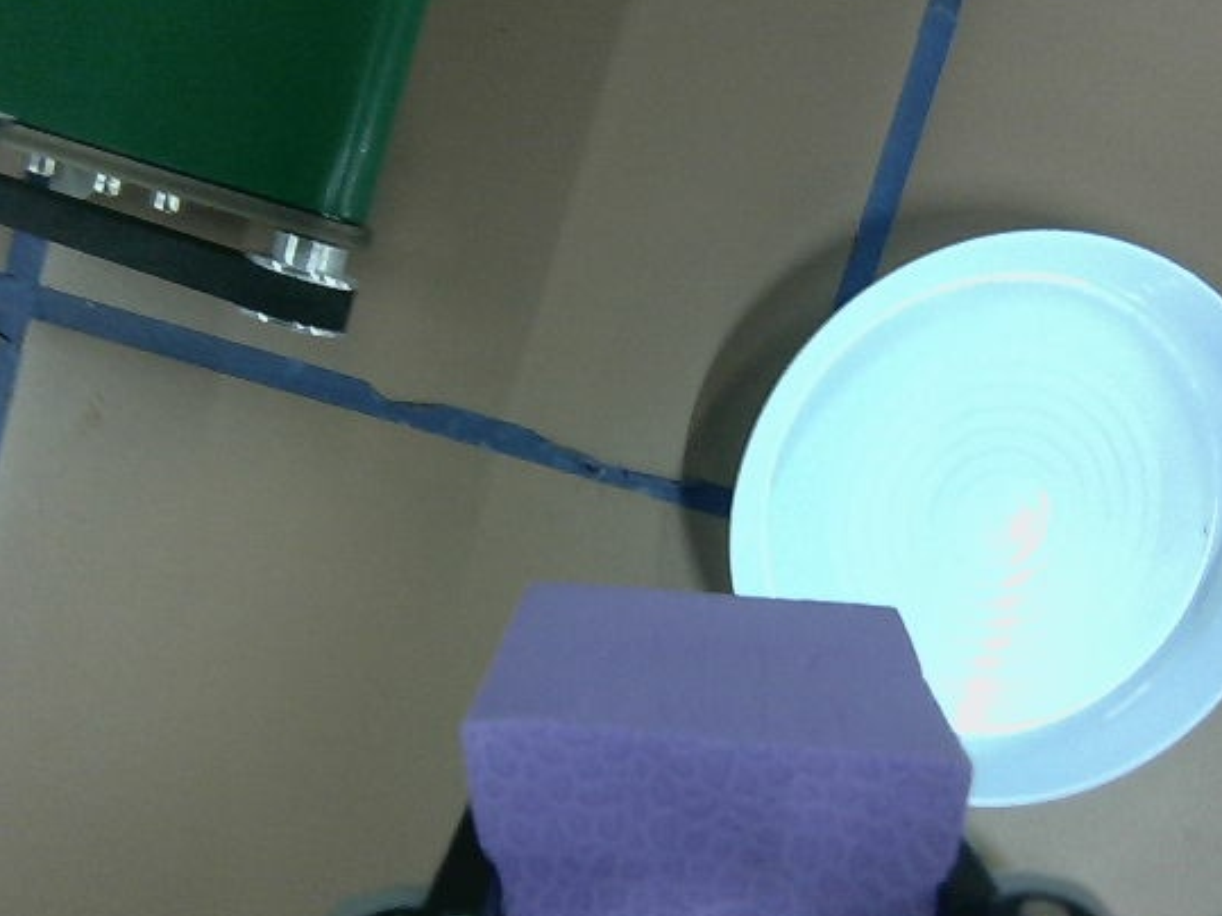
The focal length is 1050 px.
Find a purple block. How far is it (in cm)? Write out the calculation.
Position in the image: (719, 783)
Opposite edges: (472, 785), (966, 785)
Apparent size = 966 − 472 = 494 px
Actual size ≈ 5.9 cm
Depth = focal length × actual size / apparent size = 1050 × 5.9 / 494 = 12.5 cm
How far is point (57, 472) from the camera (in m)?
0.32
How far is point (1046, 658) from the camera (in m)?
0.35
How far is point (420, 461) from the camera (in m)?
0.33
